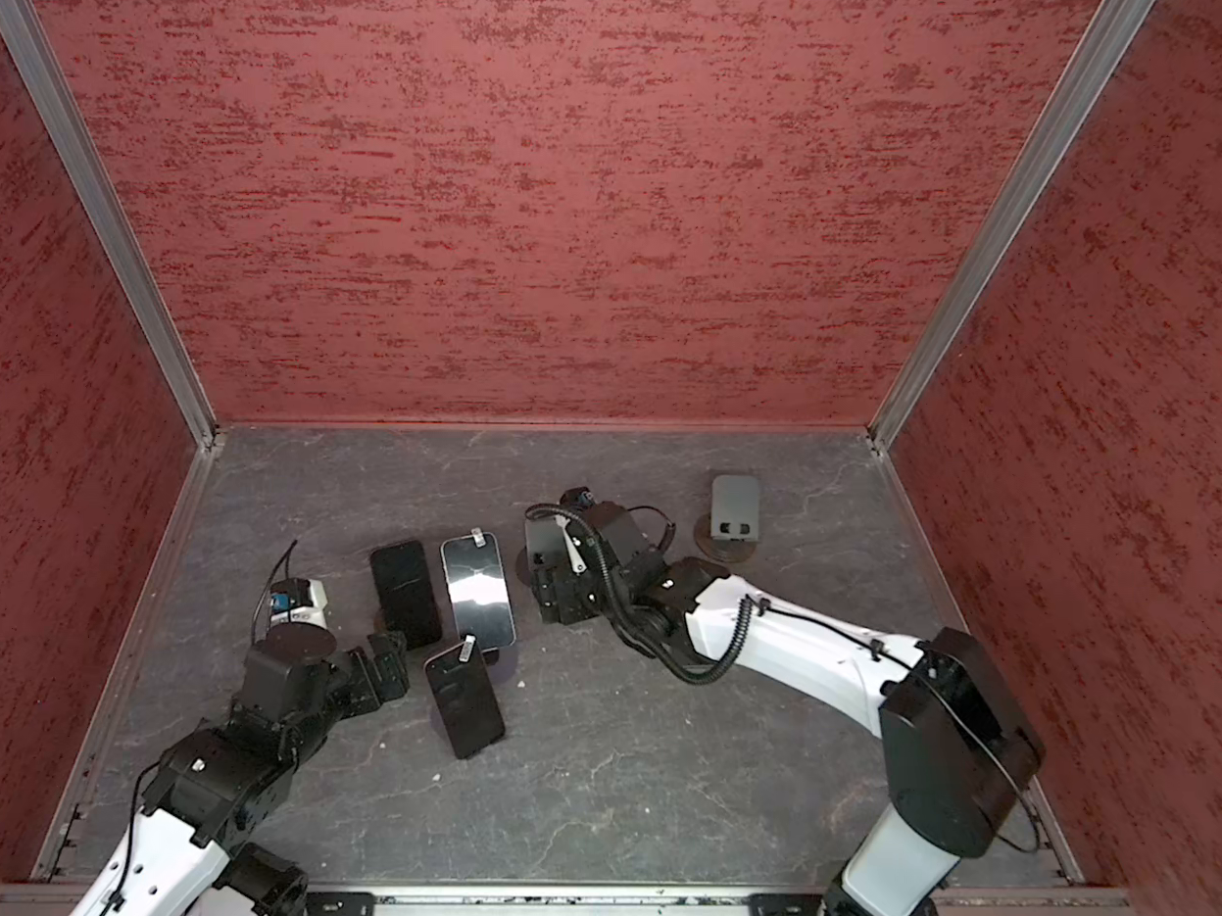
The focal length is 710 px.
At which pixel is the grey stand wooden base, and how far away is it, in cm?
(735, 497), 103.8 cm
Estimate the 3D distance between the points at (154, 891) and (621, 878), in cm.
50.9
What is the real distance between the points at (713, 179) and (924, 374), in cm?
51.7
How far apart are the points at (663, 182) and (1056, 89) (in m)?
0.461
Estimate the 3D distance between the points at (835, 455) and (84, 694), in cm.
119.1
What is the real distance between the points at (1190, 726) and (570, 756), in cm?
63.1
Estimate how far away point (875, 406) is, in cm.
123.6
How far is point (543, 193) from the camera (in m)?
0.929
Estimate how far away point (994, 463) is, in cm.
99.1
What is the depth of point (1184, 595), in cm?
71.3
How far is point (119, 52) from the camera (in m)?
0.812
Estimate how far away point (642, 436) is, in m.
1.233
